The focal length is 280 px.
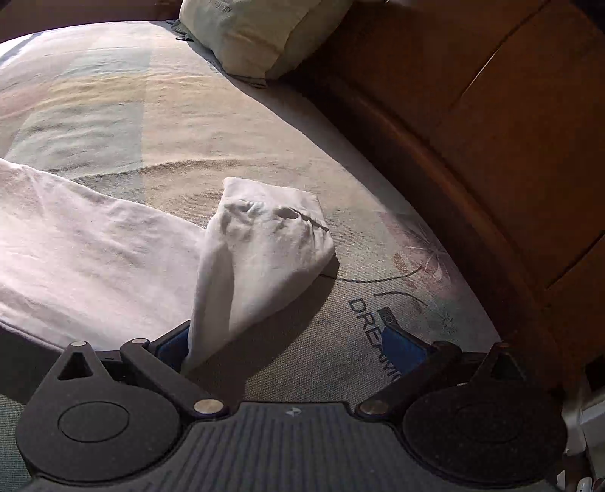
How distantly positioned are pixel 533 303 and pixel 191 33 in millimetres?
923

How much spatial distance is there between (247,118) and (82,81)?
0.945ft

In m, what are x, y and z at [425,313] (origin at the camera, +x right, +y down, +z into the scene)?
(0.115, 0.046, 0.222)

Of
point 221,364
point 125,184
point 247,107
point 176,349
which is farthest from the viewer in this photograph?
point 247,107

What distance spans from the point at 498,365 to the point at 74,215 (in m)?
0.257

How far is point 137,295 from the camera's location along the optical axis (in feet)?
0.481

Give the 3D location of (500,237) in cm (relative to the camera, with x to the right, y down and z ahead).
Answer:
(23.5, -2.6, 25.7)

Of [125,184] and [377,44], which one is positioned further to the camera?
[377,44]

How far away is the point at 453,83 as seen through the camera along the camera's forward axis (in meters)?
0.279

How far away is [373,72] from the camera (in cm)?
38.0

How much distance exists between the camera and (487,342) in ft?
0.785

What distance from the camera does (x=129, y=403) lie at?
0.168 ft

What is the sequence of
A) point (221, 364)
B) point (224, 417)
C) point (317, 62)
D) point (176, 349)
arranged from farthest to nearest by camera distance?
point (317, 62), point (221, 364), point (176, 349), point (224, 417)

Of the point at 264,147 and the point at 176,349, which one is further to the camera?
the point at 264,147

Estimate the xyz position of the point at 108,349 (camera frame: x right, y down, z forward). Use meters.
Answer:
(-0.097, 0.047, 0.121)

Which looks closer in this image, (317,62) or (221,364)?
(221,364)

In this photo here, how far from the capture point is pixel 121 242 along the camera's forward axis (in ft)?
0.541

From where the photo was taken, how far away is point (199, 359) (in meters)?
0.116

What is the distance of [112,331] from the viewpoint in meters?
0.126

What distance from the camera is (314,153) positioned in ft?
1.089

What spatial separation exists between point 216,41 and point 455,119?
0.465 metres

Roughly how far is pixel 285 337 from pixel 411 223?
23.5 cm

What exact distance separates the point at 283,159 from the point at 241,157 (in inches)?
1.91
